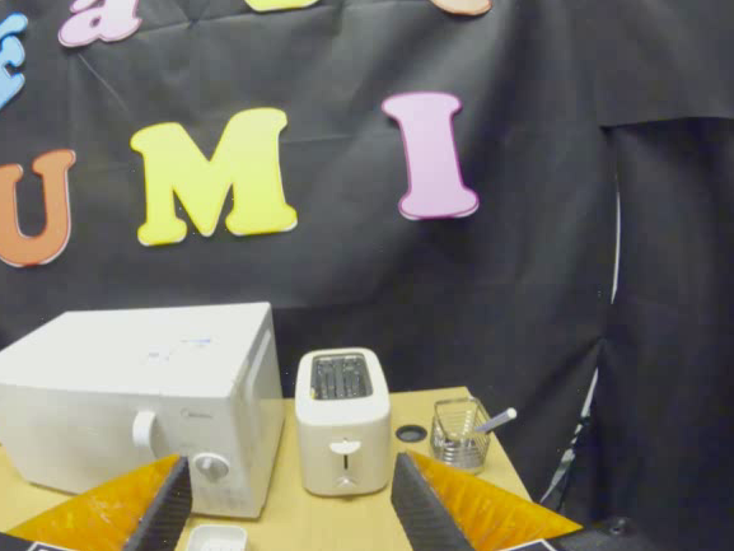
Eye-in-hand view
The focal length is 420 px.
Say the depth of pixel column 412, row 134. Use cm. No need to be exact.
83 cm
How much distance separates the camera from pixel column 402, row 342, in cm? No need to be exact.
91 cm
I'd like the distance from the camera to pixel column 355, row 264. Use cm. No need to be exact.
87 cm
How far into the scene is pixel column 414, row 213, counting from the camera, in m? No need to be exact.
0.86 m
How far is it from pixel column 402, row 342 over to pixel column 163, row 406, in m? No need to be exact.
0.62 m
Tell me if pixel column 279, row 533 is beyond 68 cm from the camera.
no
